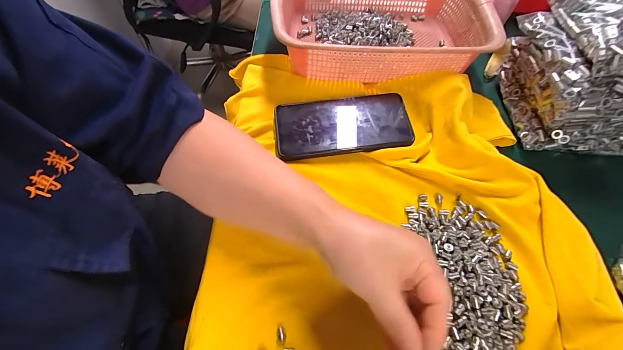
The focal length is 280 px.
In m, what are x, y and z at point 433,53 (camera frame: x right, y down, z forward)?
(0.144, -0.144, 0.336)

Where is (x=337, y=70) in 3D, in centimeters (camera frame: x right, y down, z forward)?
(3.4, -13.6, 37.0)

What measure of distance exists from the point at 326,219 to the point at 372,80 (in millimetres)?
249

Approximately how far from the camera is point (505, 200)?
30.4cm

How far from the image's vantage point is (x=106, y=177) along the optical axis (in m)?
0.198

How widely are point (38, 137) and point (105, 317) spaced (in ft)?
0.423

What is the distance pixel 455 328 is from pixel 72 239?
0.296 metres

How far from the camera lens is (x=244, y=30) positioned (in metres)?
0.986

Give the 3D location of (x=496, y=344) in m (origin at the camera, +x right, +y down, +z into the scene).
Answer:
(0.156, 0.143, 0.238)

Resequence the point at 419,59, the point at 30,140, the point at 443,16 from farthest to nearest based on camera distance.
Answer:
the point at 443,16, the point at 419,59, the point at 30,140

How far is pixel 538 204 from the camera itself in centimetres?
30.5

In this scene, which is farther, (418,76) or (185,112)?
(418,76)

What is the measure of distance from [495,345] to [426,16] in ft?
1.584

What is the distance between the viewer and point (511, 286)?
0.874 ft

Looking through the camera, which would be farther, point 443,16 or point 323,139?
point 443,16

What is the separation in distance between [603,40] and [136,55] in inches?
16.70

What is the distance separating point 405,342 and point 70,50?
28.5 centimetres

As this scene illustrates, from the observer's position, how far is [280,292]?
257mm

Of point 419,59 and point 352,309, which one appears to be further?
point 419,59

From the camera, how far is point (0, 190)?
14.5 centimetres

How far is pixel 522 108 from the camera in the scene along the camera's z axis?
368mm

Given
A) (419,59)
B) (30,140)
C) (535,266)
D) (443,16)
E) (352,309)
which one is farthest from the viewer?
(443,16)

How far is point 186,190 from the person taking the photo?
10.59 inches
